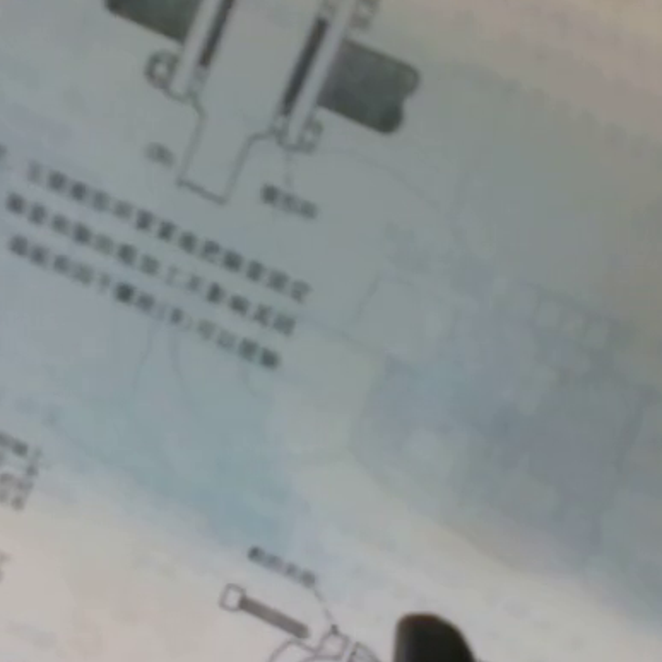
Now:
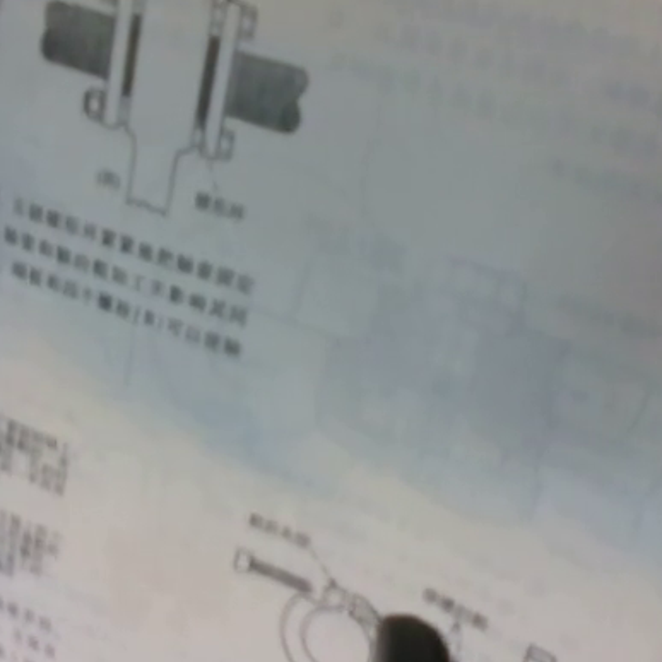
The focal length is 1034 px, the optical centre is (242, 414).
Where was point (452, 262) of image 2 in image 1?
[546, 294]
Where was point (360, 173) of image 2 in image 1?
[460, 190]
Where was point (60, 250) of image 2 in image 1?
[80, 228]
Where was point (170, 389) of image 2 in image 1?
[186, 398]
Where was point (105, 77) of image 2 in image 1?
[181, 42]
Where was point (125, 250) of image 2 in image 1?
[163, 237]
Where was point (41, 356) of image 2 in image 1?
[27, 346]
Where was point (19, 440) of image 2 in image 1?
out of view
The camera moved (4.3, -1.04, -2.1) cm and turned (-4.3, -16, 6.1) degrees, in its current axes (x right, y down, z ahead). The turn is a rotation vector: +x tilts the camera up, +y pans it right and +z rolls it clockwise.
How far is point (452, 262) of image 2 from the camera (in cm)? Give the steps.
Match in image 1: (546, 294)
Lens distortion: small
With the camera's turn undone = (546, 294) rotated by (4.3, 16, -6.1) degrees = (882, 139)
Shift in x = 882 - 452 = 430 px
Pixels from centre = 882 - 242 = 640 px
Depth = (focal length × move right - pixels from centre × move ahead) / shift = (1034 × 4.3 - 640 × (-2.1)) / 430 = (4446.2 - (-1344)) / 430 = 5790.2 / 430 = 13.5 cm
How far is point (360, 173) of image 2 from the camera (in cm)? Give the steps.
Match in image 1: (460, 190)
Lens distortion: small
With the camera's turn undone = (460, 190) rotated by (4.3, 16, -6.1) degrees = (764, 37)
Shift in x = 764 - 360 = 404 px
Pixels from centre = 764 - 242 = 522 px
Depth = (focal length × move right - pixels from centre × move ahead) / shift = (1034 × 4.3 - 522 × (-2.1)) / 404 = (4446.2 - (-1096.2)) / 404 = 5542.4 / 404 = 13.7 cm
